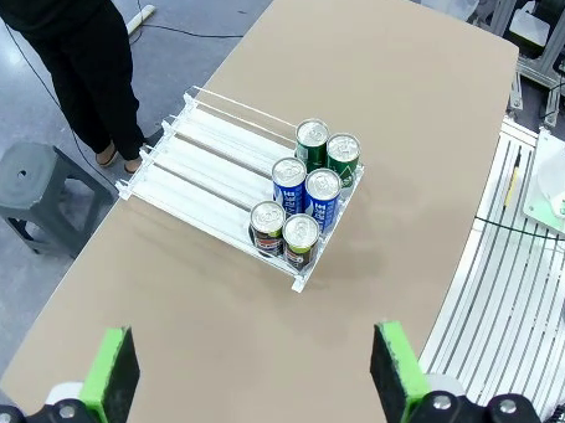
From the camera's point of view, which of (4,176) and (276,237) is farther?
(4,176)

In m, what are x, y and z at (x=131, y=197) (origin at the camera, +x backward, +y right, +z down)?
(-0.796, -0.281, -0.024)

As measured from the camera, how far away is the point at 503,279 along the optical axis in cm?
84.3

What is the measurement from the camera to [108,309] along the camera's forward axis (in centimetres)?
70.8

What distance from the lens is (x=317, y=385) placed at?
0.655 metres

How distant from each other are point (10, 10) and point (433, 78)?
1.066m

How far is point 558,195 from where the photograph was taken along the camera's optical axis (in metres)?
0.860

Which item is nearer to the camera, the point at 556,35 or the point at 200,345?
the point at 200,345

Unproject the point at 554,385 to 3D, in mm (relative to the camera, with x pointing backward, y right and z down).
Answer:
(-747, 559, 357)

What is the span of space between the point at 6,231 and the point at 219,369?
1573 millimetres

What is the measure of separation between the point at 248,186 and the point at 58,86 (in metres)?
1.000

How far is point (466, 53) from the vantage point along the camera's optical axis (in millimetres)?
923

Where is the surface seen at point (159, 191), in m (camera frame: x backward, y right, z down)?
(-0.794, -0.224, -0.036)

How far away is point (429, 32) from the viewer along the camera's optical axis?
0.949 metres

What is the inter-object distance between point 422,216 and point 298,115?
1.003 ft

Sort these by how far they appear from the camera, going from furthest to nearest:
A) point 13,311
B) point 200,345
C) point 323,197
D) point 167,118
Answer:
point 167,118
point 13,311
point 200,345
point 323,197

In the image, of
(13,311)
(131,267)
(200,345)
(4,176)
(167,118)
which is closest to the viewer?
(200,345)

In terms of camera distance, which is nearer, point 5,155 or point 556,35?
point 5,155

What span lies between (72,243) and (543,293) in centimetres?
152.7

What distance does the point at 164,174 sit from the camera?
80.8 centimetres

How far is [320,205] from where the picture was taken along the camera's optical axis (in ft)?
2.101

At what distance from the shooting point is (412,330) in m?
0.685

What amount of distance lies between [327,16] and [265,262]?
60.4cm
